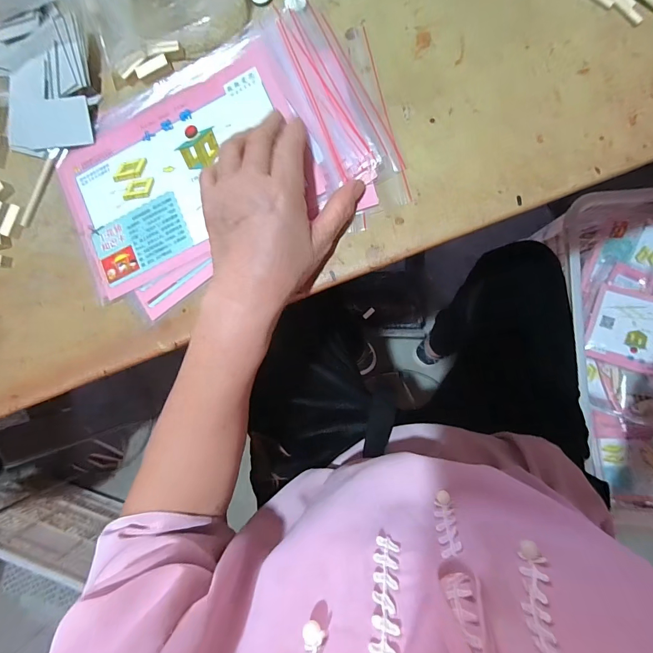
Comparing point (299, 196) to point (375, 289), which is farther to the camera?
point (375, 289)

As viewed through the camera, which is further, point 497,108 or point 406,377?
point 406,377

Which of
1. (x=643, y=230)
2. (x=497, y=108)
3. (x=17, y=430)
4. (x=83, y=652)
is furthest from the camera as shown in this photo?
(x=17, y=430)

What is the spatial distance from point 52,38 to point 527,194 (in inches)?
16.76

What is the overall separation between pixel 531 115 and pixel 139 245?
0.336 meters

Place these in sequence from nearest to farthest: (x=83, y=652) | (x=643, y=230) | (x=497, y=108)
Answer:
(x=83, y=652) < (x=497, y=108) < (x=643, y=230)

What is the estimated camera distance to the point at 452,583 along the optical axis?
19.2 centimetres

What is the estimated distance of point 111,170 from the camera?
1.041 feet

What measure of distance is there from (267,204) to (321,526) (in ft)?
0.759

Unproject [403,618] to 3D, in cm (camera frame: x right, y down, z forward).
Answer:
(4.2, 16.0, 20.2)

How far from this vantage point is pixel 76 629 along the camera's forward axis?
0.657 ft

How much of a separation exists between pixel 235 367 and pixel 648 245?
2.624 feet

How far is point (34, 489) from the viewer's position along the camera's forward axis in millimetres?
1025

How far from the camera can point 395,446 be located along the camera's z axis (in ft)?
1.223

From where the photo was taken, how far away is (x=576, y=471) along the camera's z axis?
1.214 feet

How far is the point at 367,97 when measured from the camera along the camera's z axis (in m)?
0.280

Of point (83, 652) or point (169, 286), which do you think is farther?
point (169, 286)

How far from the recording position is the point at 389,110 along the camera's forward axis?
11.16 inches

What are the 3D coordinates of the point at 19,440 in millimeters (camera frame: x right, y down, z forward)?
(-840, 307, 992)

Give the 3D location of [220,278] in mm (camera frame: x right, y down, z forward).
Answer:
(-75, -35, 252)

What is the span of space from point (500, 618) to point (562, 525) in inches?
4.54

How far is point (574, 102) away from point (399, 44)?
0.472 feet

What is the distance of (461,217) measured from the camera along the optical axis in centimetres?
27.0
